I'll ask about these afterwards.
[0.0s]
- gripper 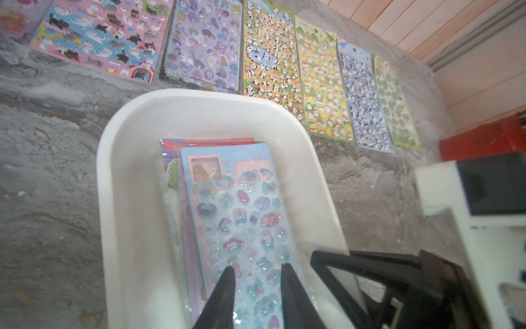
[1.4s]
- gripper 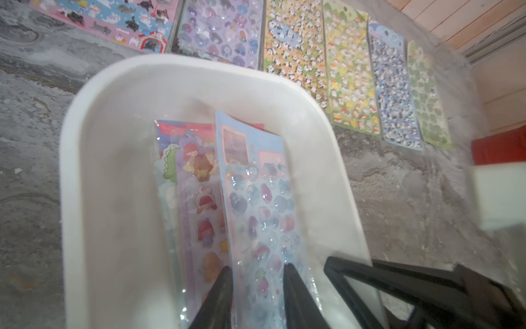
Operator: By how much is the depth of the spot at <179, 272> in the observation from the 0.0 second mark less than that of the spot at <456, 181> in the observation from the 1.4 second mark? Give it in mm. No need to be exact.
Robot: 192
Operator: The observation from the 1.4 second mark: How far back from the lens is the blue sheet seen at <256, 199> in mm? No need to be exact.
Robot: 146
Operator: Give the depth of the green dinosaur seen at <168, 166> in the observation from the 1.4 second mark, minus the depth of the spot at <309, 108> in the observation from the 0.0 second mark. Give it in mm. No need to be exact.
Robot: -150
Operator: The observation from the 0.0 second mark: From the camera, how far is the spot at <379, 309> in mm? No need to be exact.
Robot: 126
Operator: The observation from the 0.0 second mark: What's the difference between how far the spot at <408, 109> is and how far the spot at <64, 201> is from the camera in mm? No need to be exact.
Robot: 271
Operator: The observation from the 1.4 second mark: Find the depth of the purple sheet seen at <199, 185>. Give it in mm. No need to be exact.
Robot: 137
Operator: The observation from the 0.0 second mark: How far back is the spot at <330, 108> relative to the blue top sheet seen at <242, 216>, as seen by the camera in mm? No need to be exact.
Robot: 141
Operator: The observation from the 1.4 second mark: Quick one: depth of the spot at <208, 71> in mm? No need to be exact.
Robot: 112
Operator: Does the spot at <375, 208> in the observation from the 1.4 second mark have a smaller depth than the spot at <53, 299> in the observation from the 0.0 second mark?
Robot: no
